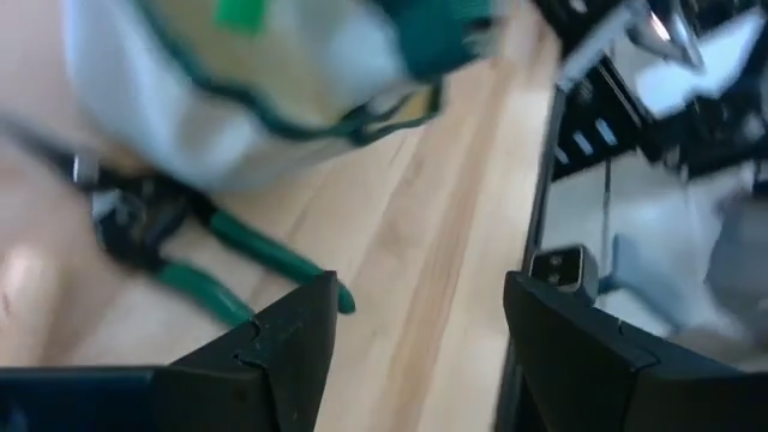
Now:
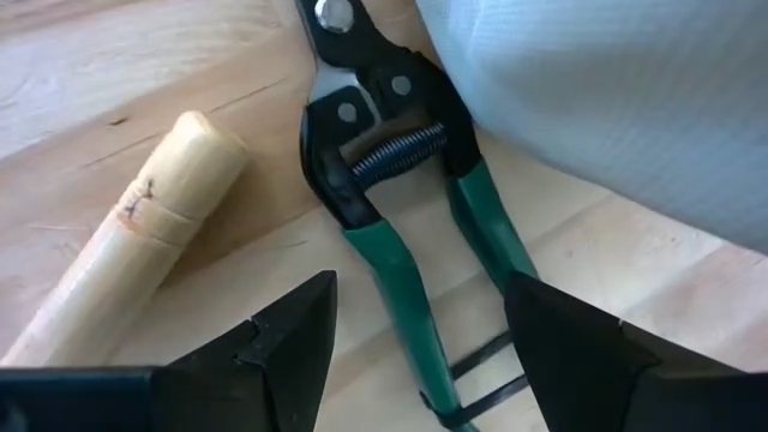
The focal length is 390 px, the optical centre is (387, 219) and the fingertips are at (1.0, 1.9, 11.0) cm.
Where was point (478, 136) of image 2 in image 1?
[214, 197]
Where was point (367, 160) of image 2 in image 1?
[149, 235]
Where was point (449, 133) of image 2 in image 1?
[191, 200]
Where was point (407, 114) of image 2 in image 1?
[160, 202]
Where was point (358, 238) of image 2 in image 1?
[167, 276]
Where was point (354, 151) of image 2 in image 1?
[141, 232]
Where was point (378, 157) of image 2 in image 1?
[155, 231]
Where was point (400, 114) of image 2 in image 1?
[155, 203]
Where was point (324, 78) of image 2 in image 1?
[98, 201]
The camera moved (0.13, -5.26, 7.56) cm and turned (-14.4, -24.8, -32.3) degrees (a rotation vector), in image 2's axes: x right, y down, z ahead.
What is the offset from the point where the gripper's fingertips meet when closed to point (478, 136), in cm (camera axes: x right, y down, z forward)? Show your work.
Match in image 1: (214, 197)
Lens distortion: small
Without the rotation = (214, 197) rotated by (14.4, 24.8, 32.3) degrees = (445, 61)
Disparity in y = 61 − 136 = -75 px
Pixels from centre = 61 − 219 = -158 px
Depth = (focal length × move down − pixels from centre × move ahead) / disparity = (390 × (-5.26) − (-158) × 7.56) / (-75) = (-2051.4 − (-1194.48)) / (-75) = -856.92 / (-75) = 11.4 cm
Right of the camera = (x − centre x) × depth / focal length = (478 − 387) × 11.4 / 390 = 2.7 cm
Down from the camera = (y − centre y) × depth / focal length = (136 − 219) × 11.4 / 390 = -2.4 cm
From the fingertips = (right, down, depth) − fingertips = (2.7, -2.4, 11.4) − (1.0, 1.9, 11.0) = (1.7, -4.3, 0.4) cm
Would the fingertips close on that exact spot? no
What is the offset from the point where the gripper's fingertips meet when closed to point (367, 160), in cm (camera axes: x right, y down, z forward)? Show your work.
Match in image 1: (149, 235)
Lens distortion: small
Without the rotation = (149, 235) rotated by (14.4, 24.8, 32.3) degrees = (379, 68)
Disparity in y = 68 − 160 = -92 px
Pixels from centre = 68 − 219 = -151 px
Depth = (focal length × move down − pixels from centre × move ahead) / disparity = (390 × (-5.26) − (-151) × 7.56) / (-92) = (-2051.4 − (-1141.56)) / (-92) = -909.84 / (-92) = 9.9 cm
Right of the camera = (x − centre x) × depth / focal length = (367 − 387) × 9.9 / 390 = -0.5 cm
Down from the camera = (y − centre y) × depth / focal length = (160 − 219) × 9.9 / 390 = -1.5 cm
From the fingertips = (right, down, depth) − fingertips = (-0.5, -1.5, 9.9) − (1.0, 1.9, 11.0) = (-1.5, -3.4, -1.1) cm
Would the fingertips close on that exact spot? no
